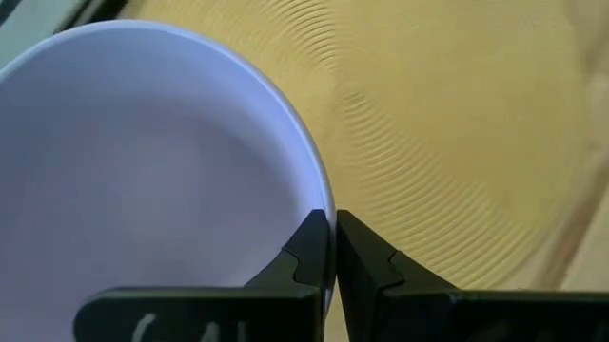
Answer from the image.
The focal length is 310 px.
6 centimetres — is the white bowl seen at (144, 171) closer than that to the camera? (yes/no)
No
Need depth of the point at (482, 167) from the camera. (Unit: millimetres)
226 millimetres
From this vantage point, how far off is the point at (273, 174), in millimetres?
123 millimetres
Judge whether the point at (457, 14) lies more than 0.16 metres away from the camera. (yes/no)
Yes
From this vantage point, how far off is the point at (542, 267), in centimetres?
21.4 centimetres
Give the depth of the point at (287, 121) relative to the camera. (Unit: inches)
4.0 inches
